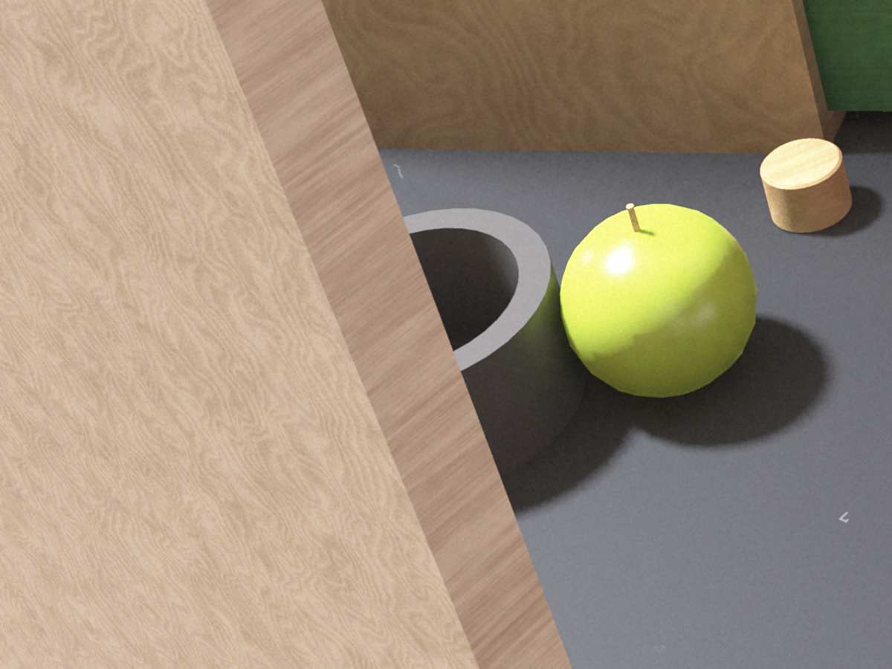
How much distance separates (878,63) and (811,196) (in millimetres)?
64

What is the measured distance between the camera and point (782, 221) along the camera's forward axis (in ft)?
2.77

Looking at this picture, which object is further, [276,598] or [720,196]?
[720,196]

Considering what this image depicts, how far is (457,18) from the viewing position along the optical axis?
0.91m

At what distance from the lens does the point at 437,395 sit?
43.6 centimetres

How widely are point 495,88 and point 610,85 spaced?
0.165ft

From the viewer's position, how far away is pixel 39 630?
2.476 ft

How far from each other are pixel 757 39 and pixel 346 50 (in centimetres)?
17.7

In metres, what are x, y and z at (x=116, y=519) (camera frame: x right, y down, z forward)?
(-0.085, 0.048, 0.604)

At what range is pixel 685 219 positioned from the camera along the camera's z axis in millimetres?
772

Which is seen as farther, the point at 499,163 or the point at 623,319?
the point at 499,163

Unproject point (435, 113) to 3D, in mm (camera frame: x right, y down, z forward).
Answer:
(-4, -89, 944)

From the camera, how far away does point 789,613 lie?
703mm

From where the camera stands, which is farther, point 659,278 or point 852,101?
point 852,101

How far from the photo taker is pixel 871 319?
0.80m

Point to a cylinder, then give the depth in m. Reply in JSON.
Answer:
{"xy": [806, 185], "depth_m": 0.830}

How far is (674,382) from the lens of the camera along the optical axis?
770 mm
